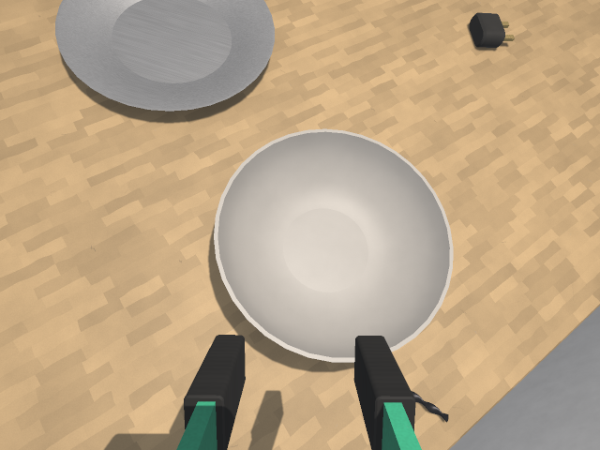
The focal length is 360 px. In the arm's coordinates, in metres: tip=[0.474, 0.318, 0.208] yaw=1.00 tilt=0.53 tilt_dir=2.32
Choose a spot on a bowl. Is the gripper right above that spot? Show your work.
Bowl: pixel (333, 244)
Where the gripper would land: (269, 359)
Offset right in the picture ≈ 0.054 m
Offset up in the picture ≈ 0.099 m
Picture right, in the arm's axes = (cos(yaw), sin(yaw)) = (cos(1.00), sin(1.00)) = (0.540, 0.841)
Picture up, in the arm's axes = (-sin(yaw), cos(yaw)) = (-0.841, 0.540)
Move = offset right * picture right + offset up * picture up = 0.054 * (0.540, 0.841) + 0.099 * (-0.841, 0.540) = (-0.054, 0.099) m
Goal = tip + move = (0.474, 0.318) + (-0.054, 0.099) = (0.420, 0.417) m
Length of the move = sqrt((-0.054)^2 + 0.099^2) = 0.113 m
Lined up (within 0.02 m)? 0.113 >= 0.02, so no
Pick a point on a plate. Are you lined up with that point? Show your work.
Plate: pixel (166, 49)
Where the gripper would land: (269, 359)
Offset right in the picture ≈ -0.119 m
Offset up in the picture ≈ 0.303 m
Picture right, in the arm's axes = (cos(yaw), sin(yaw)) = (cos(1.00), sin(1.00)) = (0.540, 0.841)
Picture up, in the arm's axes = (-sin(yaw), cos(yaw)) = (-0.841, 0.540)
Move = offset right * picture right + offset up * picture up = -0.119 * (0.540, 0.841) + 0.303 * (-0.841, 0.540) = (-0.319, 0.064) m
Goal = tip + move = (0.474, 0.318) + (-0.319, 0.064) = (0.155, 0.382) m
Length of the move = sqrt((-0.319)^2 + 0.064^2) = 0.325 m
Lined up (within 0.02 m)? 0.325 >= 0.02, so no
